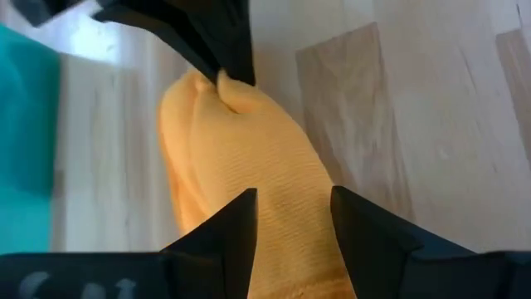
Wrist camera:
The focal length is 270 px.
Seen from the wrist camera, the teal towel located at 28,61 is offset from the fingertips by twenty-six centimetres to the left.
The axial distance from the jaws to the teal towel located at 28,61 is twenty centimetres.
